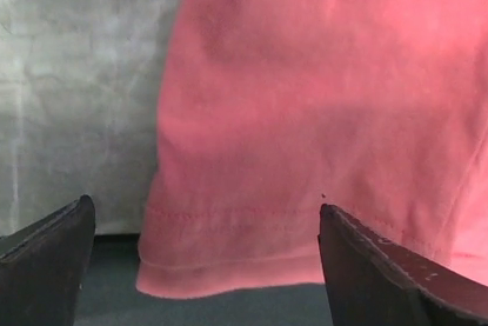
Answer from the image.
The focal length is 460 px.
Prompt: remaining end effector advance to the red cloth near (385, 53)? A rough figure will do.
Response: Approx. 4 cm

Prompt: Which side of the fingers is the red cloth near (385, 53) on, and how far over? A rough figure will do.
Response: 6 cm right

